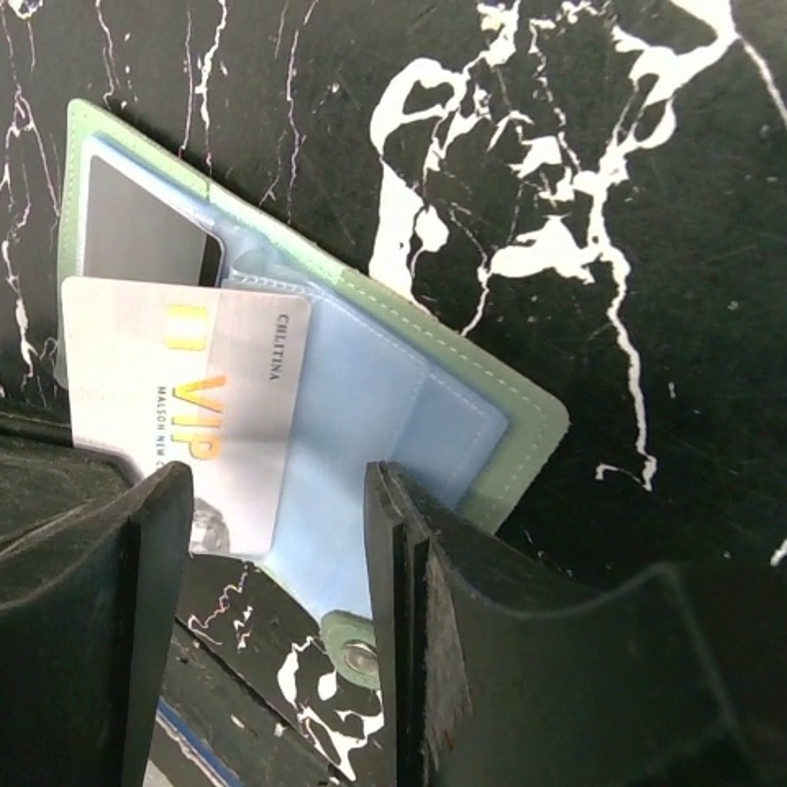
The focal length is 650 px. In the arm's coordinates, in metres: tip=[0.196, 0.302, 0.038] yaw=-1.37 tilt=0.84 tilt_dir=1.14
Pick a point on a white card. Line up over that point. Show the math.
White card: at (189, 412)
Spot straight below the gripper: (328, 444)
Error right in the picture ≈ -0.027 m
Error up in the picture ≈ 0.009 m
Picture right, in the arm's axes = (cos(yaw), sin(yaw)) = (cos(-1.37), sin(-1.37)) = (0.199, -0.980)
Picture up, in the arm's axes = (-sin(yaw), cos(yaw)) = (0.980, 0.199)
Move = error right · picture right + error up · picture up = -0.027 · (0.199, -0.980) + 0.009 · (0.980, 0.199) = (0.003, 0.028) m
Target = tip + move = (0.196, 0.302) + (0.003, 0.028) = (0.199, 0.330) m
Length of the move = √(0.003² + 0.028²) = 0.028 m
Lined up before the move (within 0.02 m)? 0.028 ≥ 0.02, so no
